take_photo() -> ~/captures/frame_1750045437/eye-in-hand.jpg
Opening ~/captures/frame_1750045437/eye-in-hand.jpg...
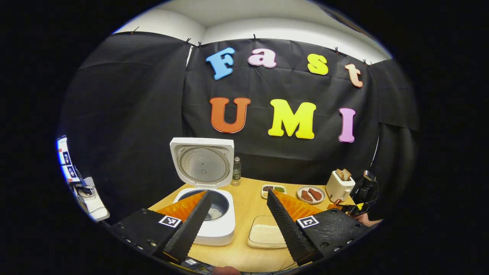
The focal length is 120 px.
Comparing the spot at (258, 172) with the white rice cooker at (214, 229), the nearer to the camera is the white rice cooker at (214, 229).
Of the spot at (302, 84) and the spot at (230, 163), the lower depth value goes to the spot at (230, 163).
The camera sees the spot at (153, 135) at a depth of 0.77 m.
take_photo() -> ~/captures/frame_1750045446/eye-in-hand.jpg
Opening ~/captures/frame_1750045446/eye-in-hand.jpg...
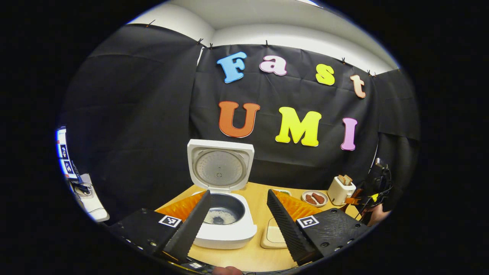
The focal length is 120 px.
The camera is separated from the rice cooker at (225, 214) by 0.46 m.
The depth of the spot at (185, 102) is 0.93 m.
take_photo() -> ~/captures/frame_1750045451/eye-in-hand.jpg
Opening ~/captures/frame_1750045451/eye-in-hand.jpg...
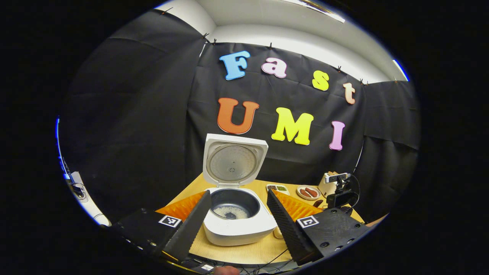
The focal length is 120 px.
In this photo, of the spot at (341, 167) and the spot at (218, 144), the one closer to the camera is the spot at (218, 144).
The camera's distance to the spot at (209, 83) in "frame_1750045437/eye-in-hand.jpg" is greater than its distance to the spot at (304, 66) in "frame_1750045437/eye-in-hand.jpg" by 0.21 m.
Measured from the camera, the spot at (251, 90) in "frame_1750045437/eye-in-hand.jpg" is 0.89 m away.
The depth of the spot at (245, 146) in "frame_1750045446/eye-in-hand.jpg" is 0.45 m.
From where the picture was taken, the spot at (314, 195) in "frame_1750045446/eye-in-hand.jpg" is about 0.68 m away.
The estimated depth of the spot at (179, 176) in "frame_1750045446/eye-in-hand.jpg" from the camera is 0.95 m.
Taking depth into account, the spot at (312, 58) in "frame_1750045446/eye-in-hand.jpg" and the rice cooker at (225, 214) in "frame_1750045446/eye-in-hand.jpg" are 1.47 m apart.
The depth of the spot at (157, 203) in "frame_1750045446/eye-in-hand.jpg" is 0.72 m.
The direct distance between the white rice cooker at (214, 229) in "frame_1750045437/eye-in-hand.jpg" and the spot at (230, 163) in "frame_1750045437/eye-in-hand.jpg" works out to 0.29 m.
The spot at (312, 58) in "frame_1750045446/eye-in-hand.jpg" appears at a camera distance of 0.75 m.
